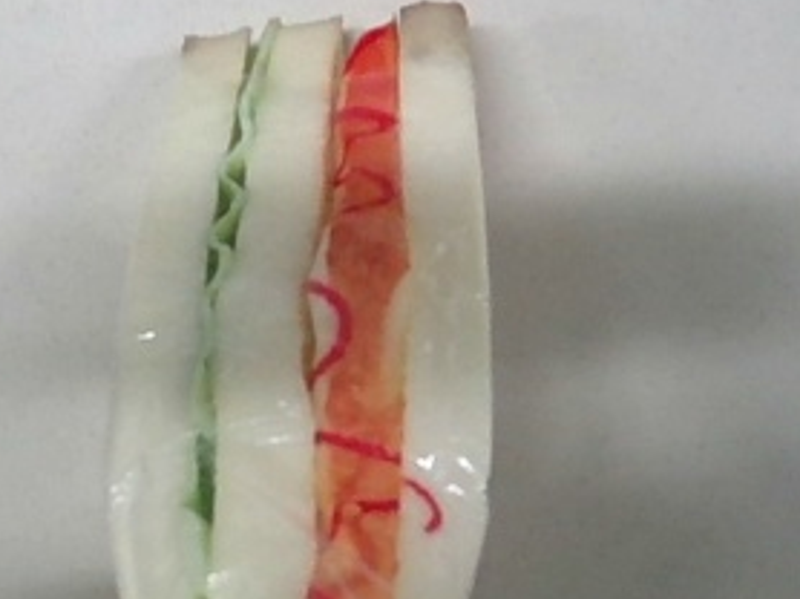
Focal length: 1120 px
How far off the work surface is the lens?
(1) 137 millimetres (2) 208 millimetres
2
